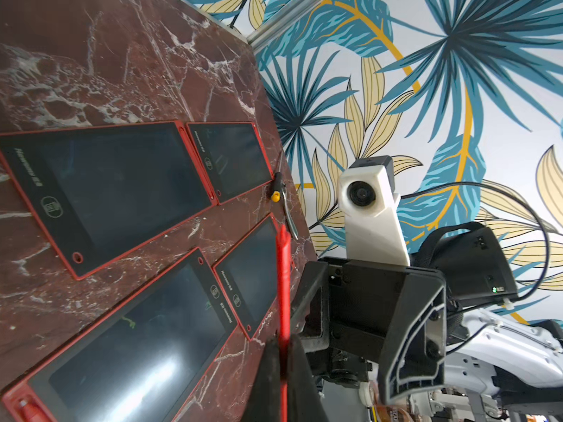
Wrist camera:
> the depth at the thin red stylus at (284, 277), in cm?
about 7 cm
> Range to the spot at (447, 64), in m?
about 0.54 m
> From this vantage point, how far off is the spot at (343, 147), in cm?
about 70 cm
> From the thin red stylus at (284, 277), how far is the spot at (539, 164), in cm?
about 72 cm
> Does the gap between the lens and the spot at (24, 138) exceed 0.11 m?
yes
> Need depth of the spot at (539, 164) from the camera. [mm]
about 510 mm
